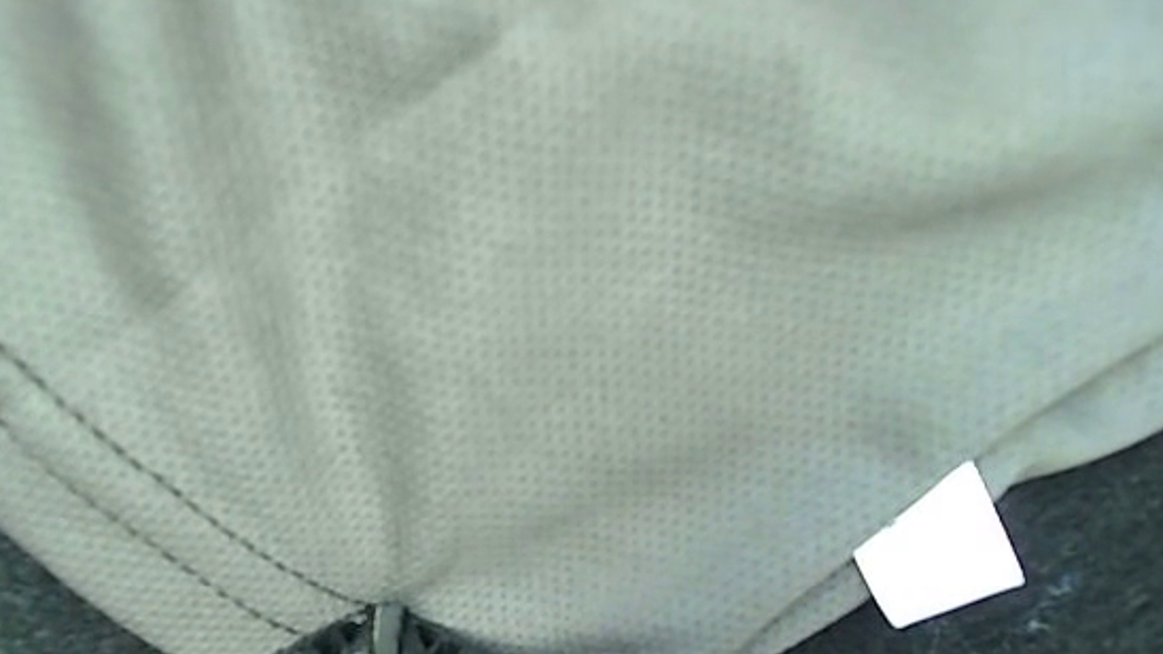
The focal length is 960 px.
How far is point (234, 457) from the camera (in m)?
0.118
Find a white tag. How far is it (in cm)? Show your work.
Pixel: (943, 548)
Opposite edges: (866, 582), (1001, 521)
Span in pixels = √((1001 - 866)² + (582 - 521)²) = 148 px
Real span ≈ 1.8 cm
Depth = focal length · real span / span in pixels = 960 · 1.8 / 148 = 11.7 cm
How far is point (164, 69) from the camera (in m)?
0.108
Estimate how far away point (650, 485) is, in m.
0.118
